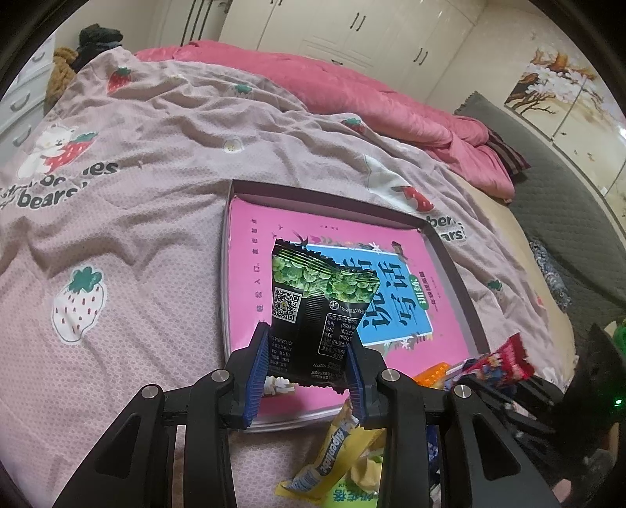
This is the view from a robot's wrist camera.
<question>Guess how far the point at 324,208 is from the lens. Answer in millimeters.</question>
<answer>about 290 mm</answer>
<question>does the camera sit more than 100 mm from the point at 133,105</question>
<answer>yes</answer>
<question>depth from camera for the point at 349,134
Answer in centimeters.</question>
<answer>about 46.5 cm</answer>
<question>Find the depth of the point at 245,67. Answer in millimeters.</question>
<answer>about 426 mm</answer>
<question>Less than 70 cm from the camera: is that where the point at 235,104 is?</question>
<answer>yes</answer>
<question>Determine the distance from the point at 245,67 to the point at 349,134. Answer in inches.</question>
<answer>about 12.5 in</answer>
